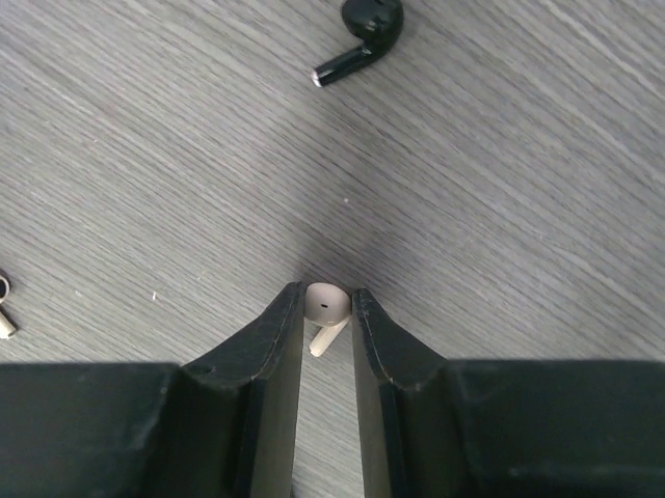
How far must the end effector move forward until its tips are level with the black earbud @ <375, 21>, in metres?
About 0.035 m
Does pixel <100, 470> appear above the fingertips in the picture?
No
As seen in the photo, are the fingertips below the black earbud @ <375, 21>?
Yes
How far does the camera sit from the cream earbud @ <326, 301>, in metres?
About 0.149 m
